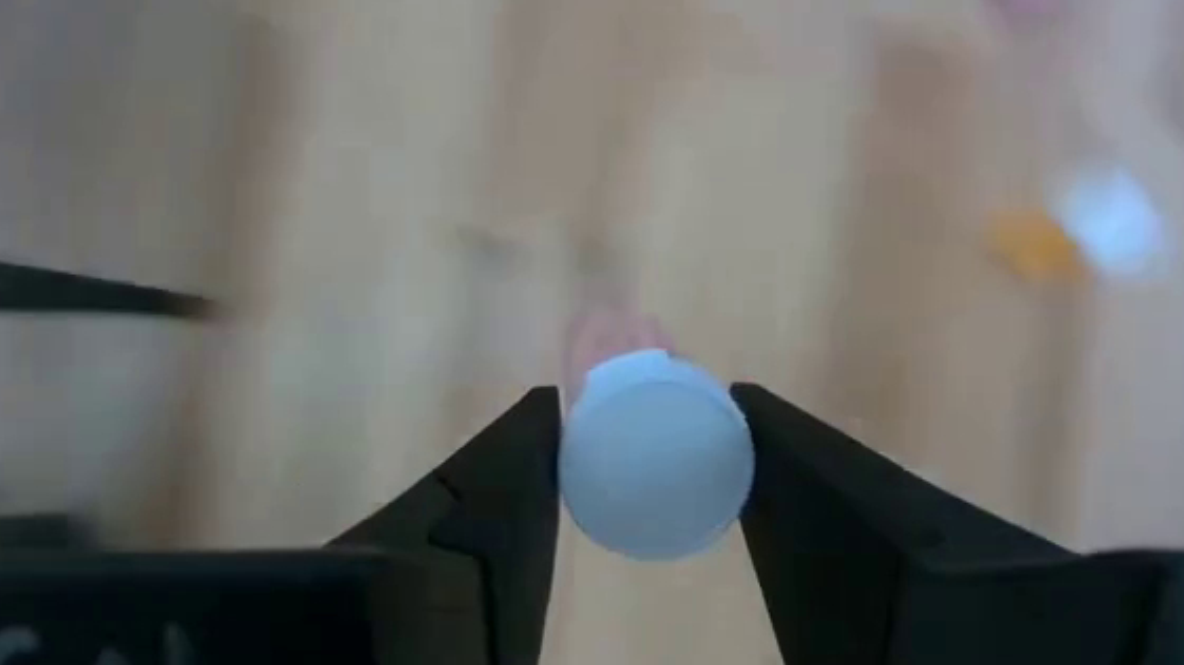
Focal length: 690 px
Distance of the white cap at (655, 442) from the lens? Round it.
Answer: 3 in
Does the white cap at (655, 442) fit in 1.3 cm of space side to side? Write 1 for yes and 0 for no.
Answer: 0
